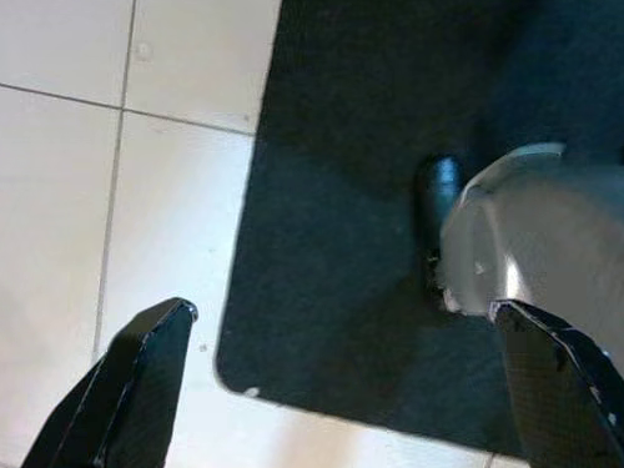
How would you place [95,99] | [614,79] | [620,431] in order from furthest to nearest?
[95,99]
[614,79]
[620,431]

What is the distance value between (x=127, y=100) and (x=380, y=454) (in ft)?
1.976

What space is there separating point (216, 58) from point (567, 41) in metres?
0.413

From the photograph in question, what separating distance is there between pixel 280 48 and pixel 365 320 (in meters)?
0.361

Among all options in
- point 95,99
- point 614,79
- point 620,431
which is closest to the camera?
point 620,431

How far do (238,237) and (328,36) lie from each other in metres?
0.276

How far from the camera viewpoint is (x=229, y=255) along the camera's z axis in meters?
0.690

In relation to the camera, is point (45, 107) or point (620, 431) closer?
point (620, 431)

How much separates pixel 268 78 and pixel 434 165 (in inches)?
9.09

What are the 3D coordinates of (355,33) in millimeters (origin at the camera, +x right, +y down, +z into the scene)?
(50, -236, 607)

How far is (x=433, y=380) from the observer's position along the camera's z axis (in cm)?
68.3

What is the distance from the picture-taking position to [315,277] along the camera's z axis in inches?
26.64

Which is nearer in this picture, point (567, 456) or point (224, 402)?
point (567, 456)

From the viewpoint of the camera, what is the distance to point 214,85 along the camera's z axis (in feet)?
2.137

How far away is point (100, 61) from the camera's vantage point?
2.198 ft

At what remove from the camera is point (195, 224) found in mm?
687

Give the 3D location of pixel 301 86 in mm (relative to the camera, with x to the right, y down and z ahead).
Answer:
(-13, -179, 629)

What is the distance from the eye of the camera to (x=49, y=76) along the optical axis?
0.686 metres

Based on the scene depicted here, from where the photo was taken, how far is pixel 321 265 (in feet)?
2.200

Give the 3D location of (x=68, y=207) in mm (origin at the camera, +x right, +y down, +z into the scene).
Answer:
(-346, -37, 721)

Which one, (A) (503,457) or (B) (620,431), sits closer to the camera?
(B) (620,431)

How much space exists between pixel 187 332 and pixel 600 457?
7.9 cm

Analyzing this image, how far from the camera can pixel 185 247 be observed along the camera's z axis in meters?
0.695
